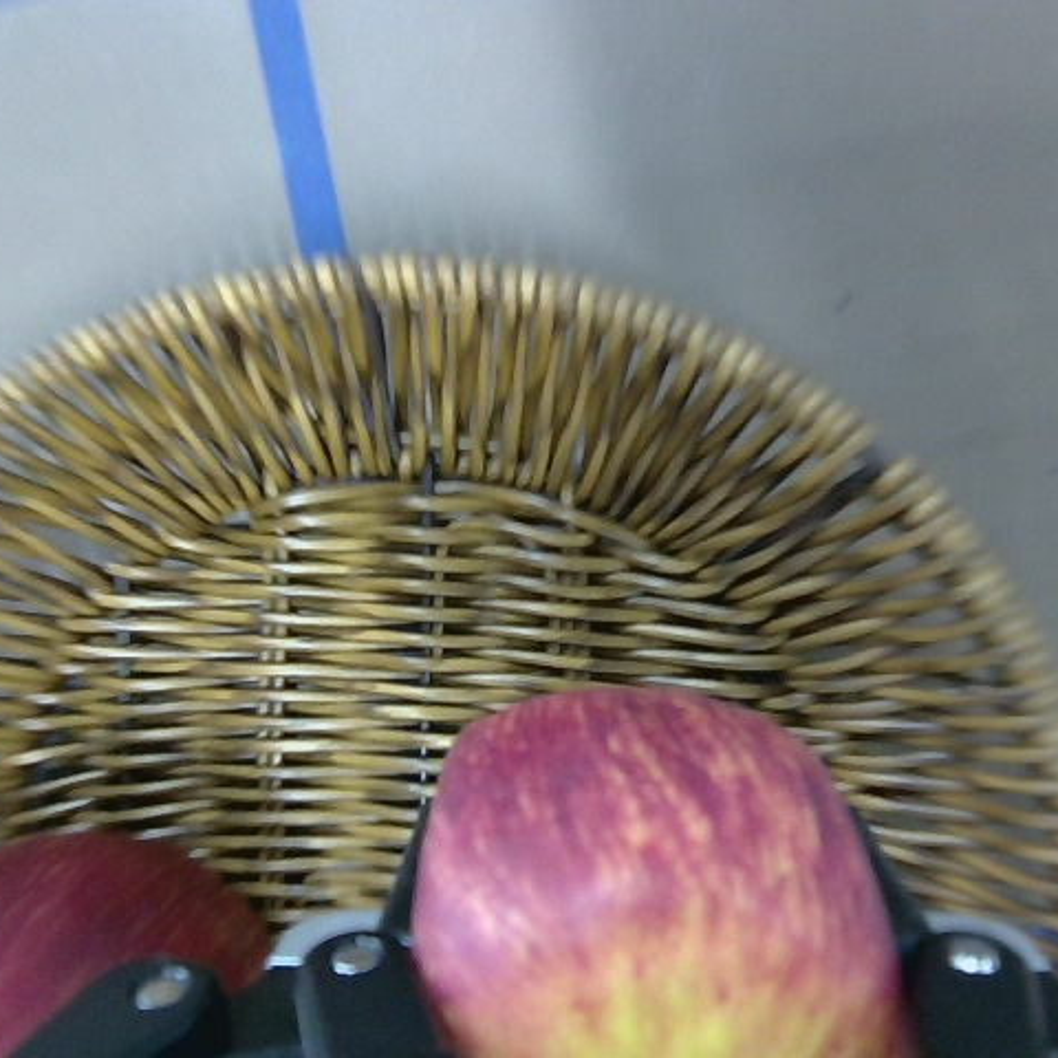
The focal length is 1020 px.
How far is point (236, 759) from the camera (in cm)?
21.7
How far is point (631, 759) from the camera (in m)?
0.114
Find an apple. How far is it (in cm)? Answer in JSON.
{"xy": [646, 880], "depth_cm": 10.1}
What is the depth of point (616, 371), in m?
0.197
